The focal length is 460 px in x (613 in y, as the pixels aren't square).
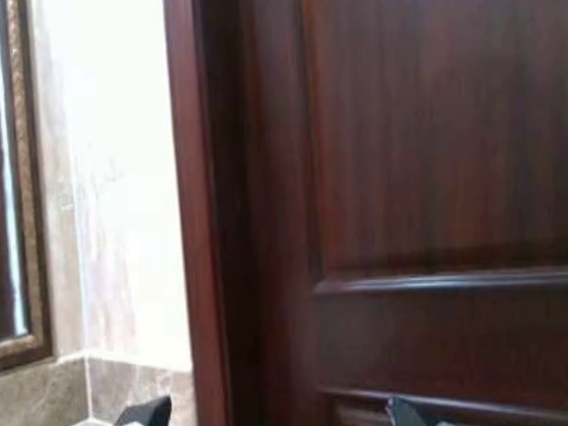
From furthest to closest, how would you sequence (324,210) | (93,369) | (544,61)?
(93,369), (324,210), (544,61)

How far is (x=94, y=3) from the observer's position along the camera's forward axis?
1.033m

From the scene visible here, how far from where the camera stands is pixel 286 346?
85.8cm

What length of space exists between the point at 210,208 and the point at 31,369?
0.510 m

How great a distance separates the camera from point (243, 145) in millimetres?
892

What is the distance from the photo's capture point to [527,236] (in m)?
0.631

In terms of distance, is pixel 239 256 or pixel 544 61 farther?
pixel 239 256

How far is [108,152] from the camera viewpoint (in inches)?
39.70

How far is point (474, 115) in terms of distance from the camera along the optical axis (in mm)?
667

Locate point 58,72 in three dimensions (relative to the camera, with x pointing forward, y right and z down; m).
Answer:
(1.098, -0.549, -0.256)

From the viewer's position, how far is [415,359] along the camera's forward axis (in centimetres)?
72.1

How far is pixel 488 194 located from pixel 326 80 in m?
0.298

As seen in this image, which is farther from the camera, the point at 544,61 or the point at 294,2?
the point at 294,2

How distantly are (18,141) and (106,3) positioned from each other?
0.295m

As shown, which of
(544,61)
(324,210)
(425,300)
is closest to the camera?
(544,61)

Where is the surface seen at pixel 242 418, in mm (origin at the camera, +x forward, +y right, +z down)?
(833, -78, 288)

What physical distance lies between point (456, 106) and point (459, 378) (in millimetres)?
300

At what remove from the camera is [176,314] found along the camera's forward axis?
88.7 cm

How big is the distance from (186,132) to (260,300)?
27.7 centimetres

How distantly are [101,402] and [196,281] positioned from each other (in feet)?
1.318

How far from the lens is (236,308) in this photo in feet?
2.772

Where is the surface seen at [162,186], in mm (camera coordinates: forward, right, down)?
(906, -244, -40)
